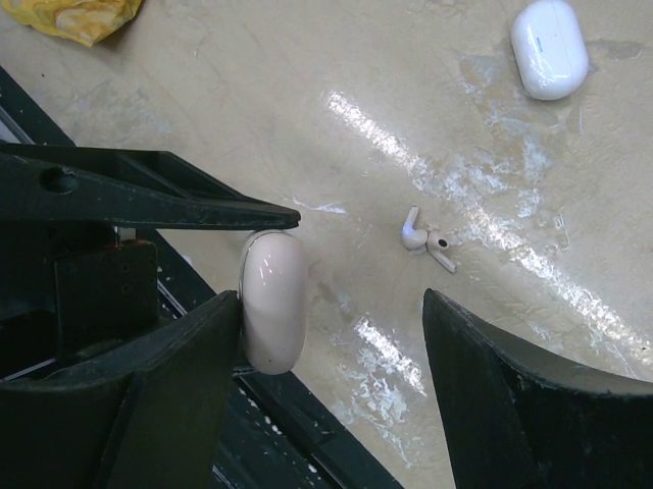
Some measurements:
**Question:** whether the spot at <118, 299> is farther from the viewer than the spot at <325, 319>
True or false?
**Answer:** False.

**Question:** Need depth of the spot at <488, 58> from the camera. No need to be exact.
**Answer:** 291 millimetres from the camera.

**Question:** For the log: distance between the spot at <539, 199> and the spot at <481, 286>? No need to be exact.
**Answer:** Close to 73 millimetres.

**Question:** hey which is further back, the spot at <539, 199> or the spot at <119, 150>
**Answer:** The farther one is the spot at <539, 199>.

